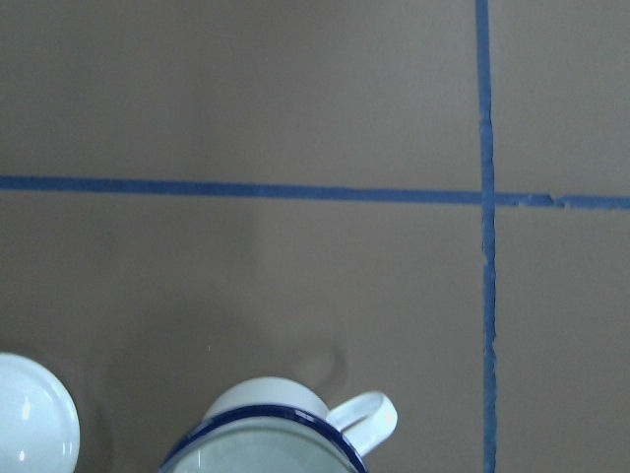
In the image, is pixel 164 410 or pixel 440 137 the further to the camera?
pixel 440 137

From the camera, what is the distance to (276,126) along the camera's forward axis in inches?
13.02

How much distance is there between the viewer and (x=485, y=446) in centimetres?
32.2

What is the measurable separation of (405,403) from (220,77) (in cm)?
26.7

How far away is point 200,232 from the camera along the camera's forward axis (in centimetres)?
32.1

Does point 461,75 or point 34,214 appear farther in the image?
point 461,75

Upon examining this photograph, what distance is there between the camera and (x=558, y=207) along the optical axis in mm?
340

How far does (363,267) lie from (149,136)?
179mm

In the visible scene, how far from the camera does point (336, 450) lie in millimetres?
215

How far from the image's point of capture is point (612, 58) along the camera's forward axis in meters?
0.354

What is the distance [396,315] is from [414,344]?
0.024 m

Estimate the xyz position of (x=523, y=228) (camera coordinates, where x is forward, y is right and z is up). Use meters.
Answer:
(0.337, 0.154, 0.008)

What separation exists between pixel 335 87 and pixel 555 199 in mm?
184

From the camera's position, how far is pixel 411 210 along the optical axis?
33.2 cm

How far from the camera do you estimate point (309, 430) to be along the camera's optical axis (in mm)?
215

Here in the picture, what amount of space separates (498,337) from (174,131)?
10.83 inches

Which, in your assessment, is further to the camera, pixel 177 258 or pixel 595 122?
pixel 595 122

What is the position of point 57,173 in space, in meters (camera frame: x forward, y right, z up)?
(0.318, -0.179, 0.045)

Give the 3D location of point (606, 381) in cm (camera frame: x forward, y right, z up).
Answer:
(33.2, 21.3, -10.5)

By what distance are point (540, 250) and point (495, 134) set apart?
92mm

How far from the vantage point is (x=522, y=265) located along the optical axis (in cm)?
33.5
